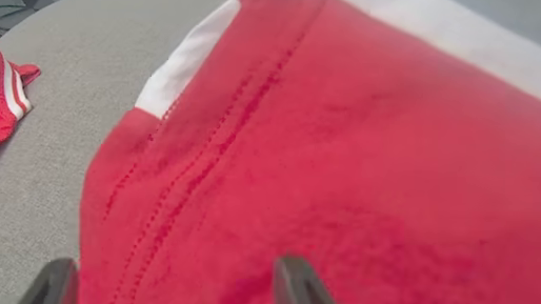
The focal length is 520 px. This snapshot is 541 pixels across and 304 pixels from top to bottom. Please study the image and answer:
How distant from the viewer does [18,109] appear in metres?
0.342

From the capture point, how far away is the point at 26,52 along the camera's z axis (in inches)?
18.45

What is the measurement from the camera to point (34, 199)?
0.913 feet

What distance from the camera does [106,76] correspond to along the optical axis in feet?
1.203

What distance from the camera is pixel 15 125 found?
35.0 cm

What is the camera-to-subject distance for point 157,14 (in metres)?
0.426

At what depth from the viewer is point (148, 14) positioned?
43.0 centimetres

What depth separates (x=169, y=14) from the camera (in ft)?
1.368

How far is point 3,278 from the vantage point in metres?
0.236
